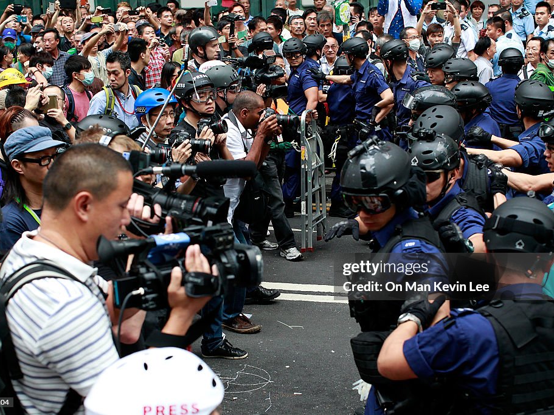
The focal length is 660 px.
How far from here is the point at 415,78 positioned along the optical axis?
9.68 metres

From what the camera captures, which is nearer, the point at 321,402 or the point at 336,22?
the point at 321,402

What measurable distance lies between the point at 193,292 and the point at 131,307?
0.78 feet

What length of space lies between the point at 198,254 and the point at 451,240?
150 cm

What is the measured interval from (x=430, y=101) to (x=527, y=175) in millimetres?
1498

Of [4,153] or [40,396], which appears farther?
[4,153]

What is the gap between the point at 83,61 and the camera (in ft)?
28.5

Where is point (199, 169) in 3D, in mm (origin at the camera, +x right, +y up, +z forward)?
(-316, 155, 2680)

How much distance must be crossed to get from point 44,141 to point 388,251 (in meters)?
2.30

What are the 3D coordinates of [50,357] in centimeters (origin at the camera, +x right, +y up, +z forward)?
(-74, -49, 215)

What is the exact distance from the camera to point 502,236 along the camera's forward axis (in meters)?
2.92

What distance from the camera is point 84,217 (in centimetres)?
238

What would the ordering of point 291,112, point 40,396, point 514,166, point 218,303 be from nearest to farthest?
point 40,396 → point 218,303 → point 514,166 → point 291,112

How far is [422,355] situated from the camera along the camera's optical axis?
2658 millimetres

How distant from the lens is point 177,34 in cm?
1393

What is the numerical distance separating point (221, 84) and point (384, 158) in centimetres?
402

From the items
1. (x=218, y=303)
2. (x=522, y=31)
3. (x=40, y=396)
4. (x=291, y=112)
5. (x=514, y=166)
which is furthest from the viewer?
(x=522, y=31)

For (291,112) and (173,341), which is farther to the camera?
(291,112)

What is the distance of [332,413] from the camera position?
479 cm

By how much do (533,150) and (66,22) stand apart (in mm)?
11618

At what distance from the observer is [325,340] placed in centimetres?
604

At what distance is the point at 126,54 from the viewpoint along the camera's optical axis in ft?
29.4

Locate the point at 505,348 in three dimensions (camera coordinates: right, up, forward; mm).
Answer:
(895, -552, 2593)
